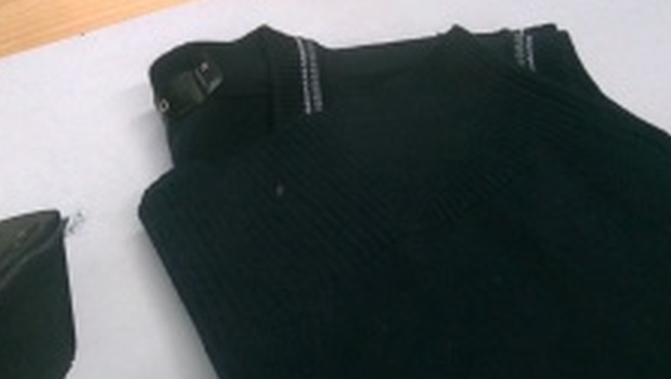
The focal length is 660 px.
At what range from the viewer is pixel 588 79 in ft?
0.965

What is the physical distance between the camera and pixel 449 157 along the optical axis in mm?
264

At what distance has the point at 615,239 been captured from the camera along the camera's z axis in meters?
0.248

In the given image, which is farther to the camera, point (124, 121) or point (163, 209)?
point (124, 121)

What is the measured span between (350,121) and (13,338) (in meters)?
0.204

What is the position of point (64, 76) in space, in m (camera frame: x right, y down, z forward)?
(-0.127, -0.053, 0.300)

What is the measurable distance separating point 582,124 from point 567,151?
0.016 m

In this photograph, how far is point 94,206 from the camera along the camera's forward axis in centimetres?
24.9

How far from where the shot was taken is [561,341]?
0.220 m

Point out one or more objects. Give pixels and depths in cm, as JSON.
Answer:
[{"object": "garment", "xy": [452, 227], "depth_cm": 24.3}]

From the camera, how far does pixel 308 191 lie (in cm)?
24.2

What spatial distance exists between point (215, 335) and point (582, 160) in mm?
164

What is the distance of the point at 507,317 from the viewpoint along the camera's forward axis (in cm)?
22.3

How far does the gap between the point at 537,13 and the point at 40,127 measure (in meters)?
0.276

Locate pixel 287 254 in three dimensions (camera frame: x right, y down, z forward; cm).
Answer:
(-1.7, 2.2, 22.2)

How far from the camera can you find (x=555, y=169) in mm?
265

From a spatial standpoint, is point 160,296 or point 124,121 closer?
point 160,296

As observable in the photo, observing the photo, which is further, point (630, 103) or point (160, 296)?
point (630, 103)
